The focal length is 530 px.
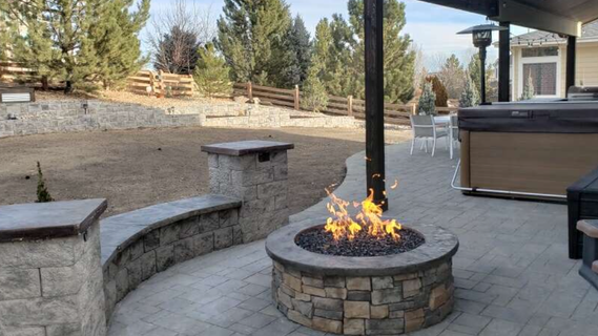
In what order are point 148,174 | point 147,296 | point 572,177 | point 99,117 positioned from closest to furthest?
point 147,296, point 572,177, point 148,174, point 99,117

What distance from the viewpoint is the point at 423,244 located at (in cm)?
339

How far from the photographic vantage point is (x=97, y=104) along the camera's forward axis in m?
13.8

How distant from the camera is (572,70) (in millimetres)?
13637

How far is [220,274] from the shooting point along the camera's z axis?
13.3ft

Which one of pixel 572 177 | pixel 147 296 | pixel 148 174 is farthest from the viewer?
pixel 148 174

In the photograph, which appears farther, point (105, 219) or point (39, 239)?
point (105, 219)

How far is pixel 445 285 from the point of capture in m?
3.20

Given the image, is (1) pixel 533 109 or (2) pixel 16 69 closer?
(1) pixel 533 109

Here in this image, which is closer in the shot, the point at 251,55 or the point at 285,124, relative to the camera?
the point at 285,124

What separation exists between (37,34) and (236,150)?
1146 cm

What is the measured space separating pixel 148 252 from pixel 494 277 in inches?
99.4

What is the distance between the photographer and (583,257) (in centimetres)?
383

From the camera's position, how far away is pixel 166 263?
4.20 meters

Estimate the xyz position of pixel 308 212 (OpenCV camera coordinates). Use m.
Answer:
(0.10, 0.49, 5.87)

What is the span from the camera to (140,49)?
15.9 m

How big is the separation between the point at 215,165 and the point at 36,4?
11.6m

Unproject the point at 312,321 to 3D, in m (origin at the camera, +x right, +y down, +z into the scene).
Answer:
(0.08, 0.89, 3.10)

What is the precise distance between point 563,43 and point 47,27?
14662 mm

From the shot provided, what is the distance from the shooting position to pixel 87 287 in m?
2.61

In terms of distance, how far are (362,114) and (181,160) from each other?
1192 centimetres

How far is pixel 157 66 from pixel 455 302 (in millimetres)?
22362

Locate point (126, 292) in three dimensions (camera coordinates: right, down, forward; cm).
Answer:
(-119, 86, 368)
